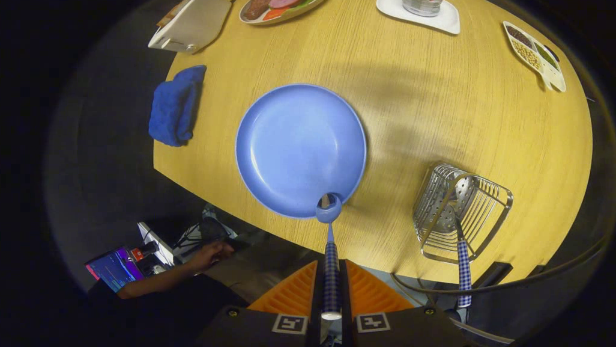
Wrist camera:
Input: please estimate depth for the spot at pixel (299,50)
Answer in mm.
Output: around 262 millimetres
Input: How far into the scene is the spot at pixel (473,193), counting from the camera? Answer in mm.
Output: around 196 millimetres
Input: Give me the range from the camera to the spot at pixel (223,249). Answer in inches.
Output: around 18.1 inches
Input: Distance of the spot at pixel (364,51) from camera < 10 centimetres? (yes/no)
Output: no
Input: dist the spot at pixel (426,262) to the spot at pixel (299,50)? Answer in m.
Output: around 0.450 metres
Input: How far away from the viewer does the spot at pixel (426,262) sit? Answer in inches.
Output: around 9.8 inches
